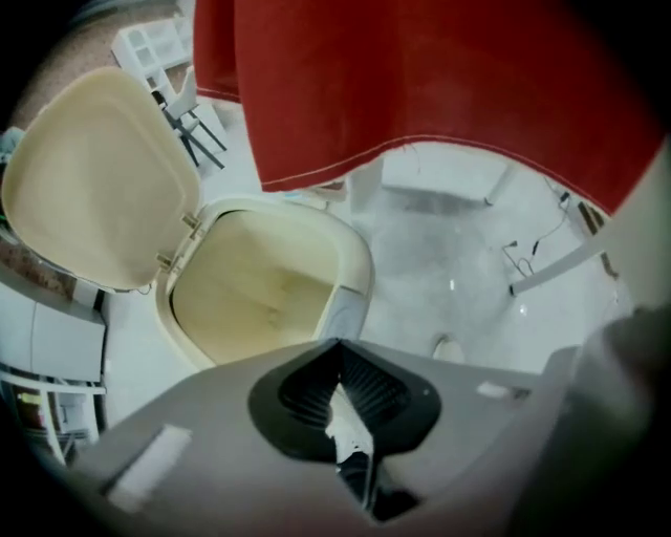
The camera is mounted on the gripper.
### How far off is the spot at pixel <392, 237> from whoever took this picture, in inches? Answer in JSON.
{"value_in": 24.8}

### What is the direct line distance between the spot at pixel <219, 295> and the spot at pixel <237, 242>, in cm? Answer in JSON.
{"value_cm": 9.8}

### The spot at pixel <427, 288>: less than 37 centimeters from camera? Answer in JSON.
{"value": false}

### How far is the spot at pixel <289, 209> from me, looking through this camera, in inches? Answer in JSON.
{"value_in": 7.5}

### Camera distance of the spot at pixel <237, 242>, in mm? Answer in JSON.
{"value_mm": 247}

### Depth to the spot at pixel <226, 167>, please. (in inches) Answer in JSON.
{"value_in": 39.2}

